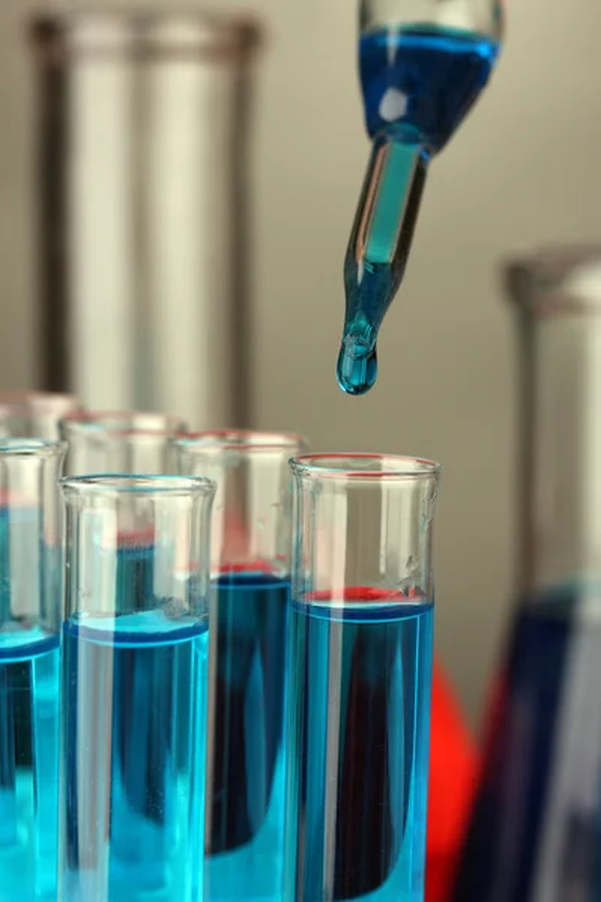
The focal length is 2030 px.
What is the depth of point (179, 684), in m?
0.21
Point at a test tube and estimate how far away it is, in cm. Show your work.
Position in the image: (119, 442)
Opposite edges: (65, 441), (182, 432)
Span in the image = sqrt((182 - 65)^2 + (441 - 432)^2) = 117 px
Actual span: about 1.5 cm
Distance from the camera = focal length * actual span / span in the image = 2030 * 1.5 / 117 = 26.0 cm
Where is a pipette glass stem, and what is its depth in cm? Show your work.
Position in the image: (377, 253)
Opposite edges: (350, 391), (401, 142)
Span in the image = sqrt((401 - 350)^2 + (391 - 142)^2) = 254 px
Actual span: about 2.7 cm
Distance from the camera = focal length * actual span / span in the image = 2030 * 2.7 / 254 = 21.6 cm
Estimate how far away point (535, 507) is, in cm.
30.7
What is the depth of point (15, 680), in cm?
22.2
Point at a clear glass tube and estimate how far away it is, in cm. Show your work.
Position in the image: (132, 689)
Opposite edges: (129, 899), (138, 478)
Span in the image = sqrt((138 - 129)^2 + (899 - 478)^2) = 421 px
Actual span: about 4.4 cm
Distance from the camera = focal length * actual span / span in the image = 2030 * 4.4 / 421 = 21.2 cm
